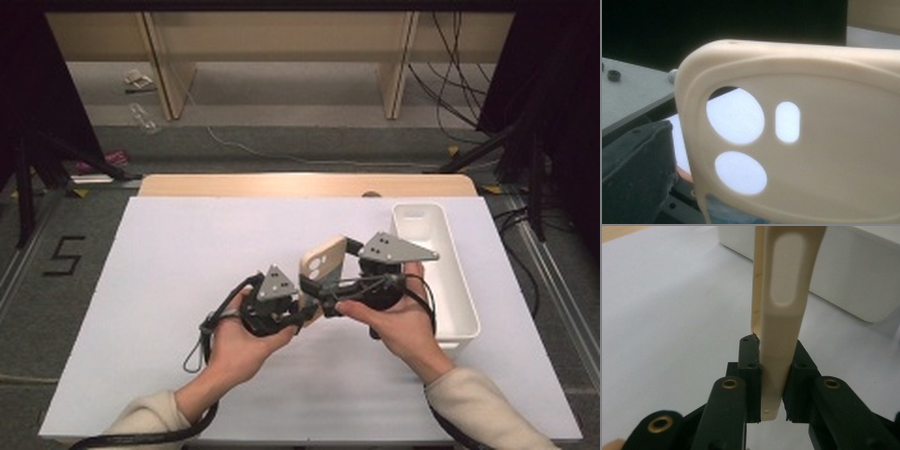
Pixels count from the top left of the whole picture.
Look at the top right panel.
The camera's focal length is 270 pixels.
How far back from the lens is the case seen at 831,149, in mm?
61 mm, roughly.

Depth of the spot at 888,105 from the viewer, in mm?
About 52 mm.

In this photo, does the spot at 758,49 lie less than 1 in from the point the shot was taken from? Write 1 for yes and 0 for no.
0

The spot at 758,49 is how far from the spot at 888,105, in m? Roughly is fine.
I'd say 0.03 m.

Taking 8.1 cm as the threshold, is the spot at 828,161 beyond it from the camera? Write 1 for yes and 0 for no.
0

